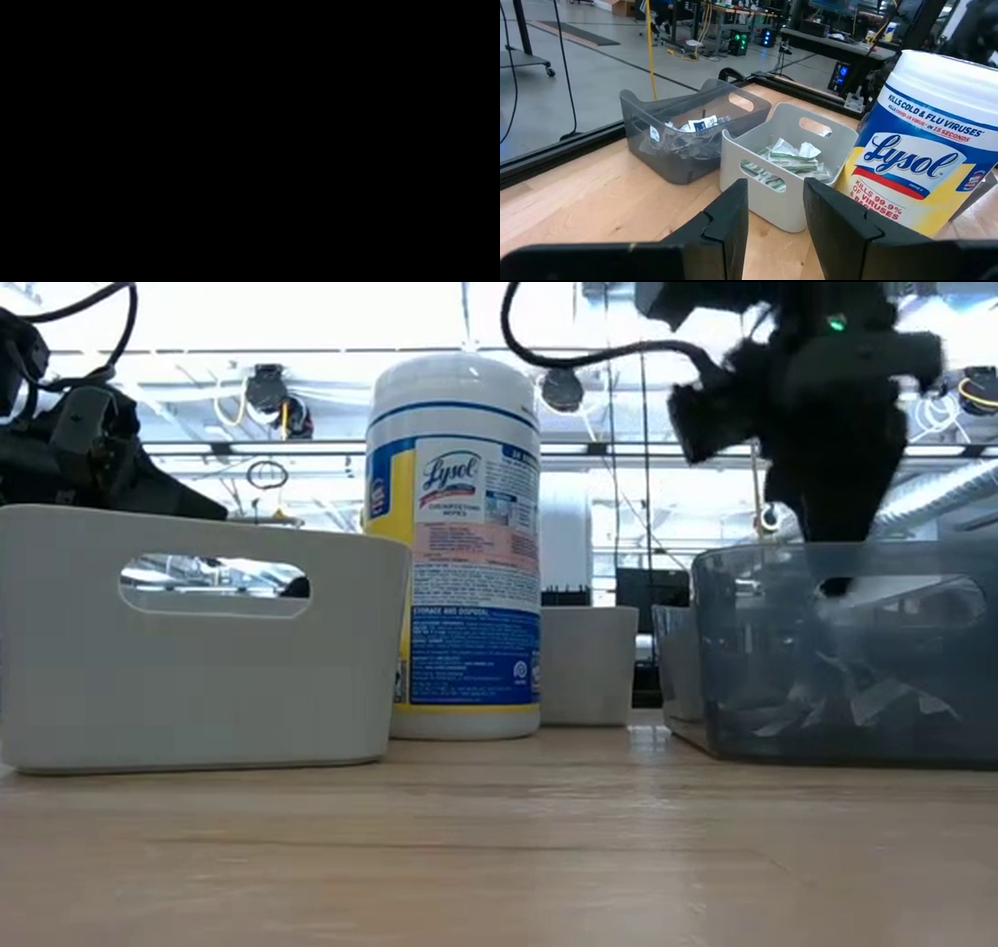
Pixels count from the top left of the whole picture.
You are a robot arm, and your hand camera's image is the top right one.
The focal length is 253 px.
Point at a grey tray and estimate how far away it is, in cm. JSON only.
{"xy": [683, 132], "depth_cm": 27.7}
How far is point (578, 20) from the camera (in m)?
3.73
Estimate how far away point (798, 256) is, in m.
0.26
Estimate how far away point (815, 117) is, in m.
0.40
